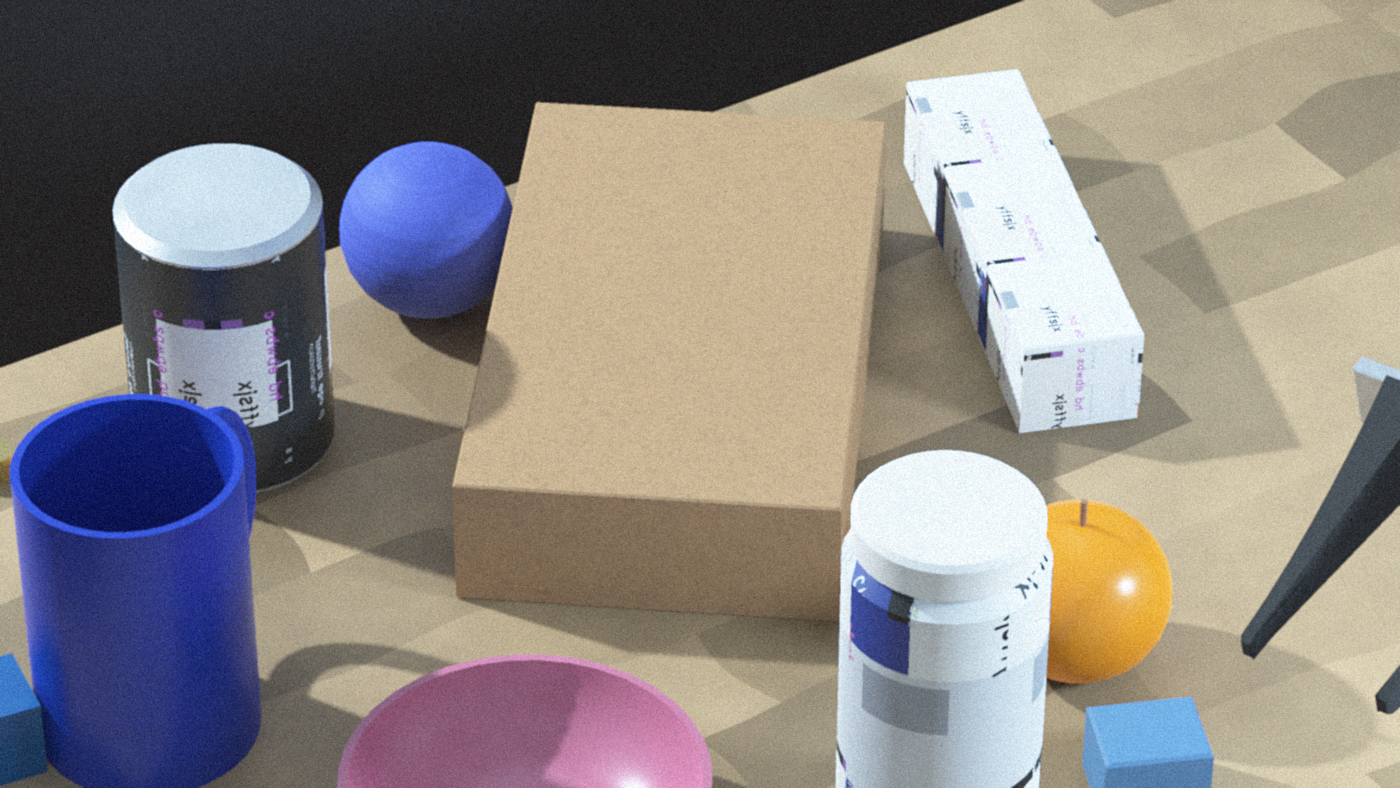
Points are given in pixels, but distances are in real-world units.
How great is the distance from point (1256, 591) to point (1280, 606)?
1.244ft

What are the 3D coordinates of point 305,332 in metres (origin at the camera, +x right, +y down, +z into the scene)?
(-0.141, -0.022, 1.735)

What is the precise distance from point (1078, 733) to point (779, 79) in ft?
2.637

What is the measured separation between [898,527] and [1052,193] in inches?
13.97

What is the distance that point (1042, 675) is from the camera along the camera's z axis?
1.558 metres

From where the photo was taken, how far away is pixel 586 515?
169.1 centimetres

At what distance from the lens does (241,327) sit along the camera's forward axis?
5.627ft

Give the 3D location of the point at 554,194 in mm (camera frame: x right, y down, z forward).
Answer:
(-55, -75, 1828)

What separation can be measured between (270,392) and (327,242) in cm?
57.3

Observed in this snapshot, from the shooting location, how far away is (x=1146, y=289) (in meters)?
1.868

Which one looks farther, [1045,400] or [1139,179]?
[1139,179]

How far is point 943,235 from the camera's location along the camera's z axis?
1879mm

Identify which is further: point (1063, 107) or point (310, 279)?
point (1063, 107)

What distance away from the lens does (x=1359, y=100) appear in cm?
197.1

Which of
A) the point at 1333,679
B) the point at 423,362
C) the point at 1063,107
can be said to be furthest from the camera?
the point at 1063,107

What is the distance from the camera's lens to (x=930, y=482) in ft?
5.054

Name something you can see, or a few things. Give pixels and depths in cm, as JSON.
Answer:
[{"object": "block", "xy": [1147, 746], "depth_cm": 161.7}, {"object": "box", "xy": [675, 364], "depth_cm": 174.4}]

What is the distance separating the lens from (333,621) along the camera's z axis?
1710mm
